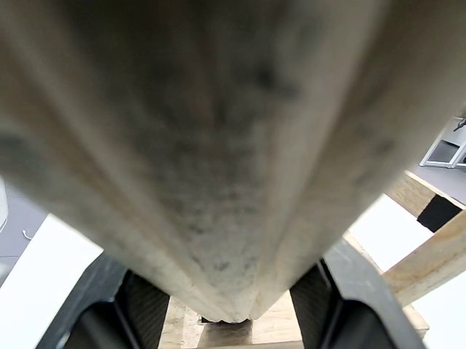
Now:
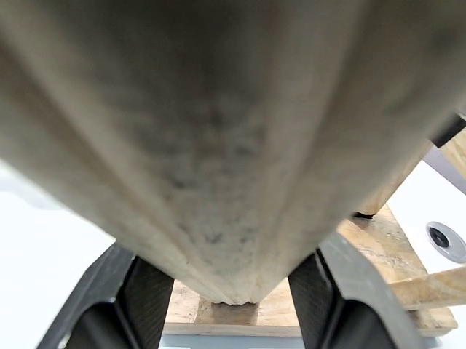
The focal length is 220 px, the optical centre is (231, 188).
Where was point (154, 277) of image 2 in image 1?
on the gripper
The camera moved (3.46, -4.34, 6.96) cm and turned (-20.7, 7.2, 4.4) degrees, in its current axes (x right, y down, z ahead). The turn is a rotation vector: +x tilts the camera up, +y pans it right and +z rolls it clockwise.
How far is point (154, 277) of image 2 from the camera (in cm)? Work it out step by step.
In image 1: it moves with the camera, so can't triangulate
Depth by eye ~ 7.0 cm
